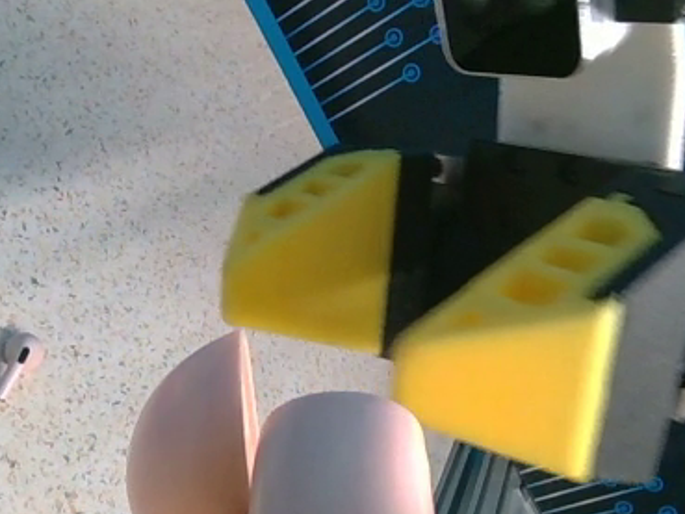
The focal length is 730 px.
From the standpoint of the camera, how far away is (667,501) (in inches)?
28.52

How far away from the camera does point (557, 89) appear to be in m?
0.193

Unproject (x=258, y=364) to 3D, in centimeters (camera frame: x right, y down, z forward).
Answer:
(-5.3, 6.8, 45.4)

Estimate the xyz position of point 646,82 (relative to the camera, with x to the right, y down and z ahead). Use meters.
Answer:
(0.074, -0.042, 0.179)

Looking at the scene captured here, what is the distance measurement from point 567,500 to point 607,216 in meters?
0.694

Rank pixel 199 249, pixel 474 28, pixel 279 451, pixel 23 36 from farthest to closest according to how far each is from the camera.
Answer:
1. pixel 199 249
2. pixel 23 36
3. pixel 474 28
4. pixel 279 451

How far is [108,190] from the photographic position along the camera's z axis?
1.320ft

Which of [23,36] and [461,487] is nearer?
[23,36]

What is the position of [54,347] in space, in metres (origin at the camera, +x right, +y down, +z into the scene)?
(-0.131, 0.042, 0.325)

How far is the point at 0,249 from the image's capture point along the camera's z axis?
323 mm

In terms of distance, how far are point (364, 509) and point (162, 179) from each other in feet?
1.324

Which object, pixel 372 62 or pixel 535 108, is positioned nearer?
pixel 535 108

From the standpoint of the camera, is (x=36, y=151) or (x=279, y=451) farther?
(x=36, y=151)

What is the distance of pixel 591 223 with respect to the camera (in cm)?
14.8

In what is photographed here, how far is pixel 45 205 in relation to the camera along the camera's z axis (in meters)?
0.357

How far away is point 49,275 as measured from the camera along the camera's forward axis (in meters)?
0.340

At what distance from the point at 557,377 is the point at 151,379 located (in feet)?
0.929

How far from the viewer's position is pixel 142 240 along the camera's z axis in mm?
409

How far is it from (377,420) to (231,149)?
1.572ft

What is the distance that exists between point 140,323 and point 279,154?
25.7 centimetres

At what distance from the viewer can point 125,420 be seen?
13.44 inches

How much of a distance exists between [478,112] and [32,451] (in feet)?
1.719

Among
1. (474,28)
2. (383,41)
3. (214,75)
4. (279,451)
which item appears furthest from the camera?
(383,41)
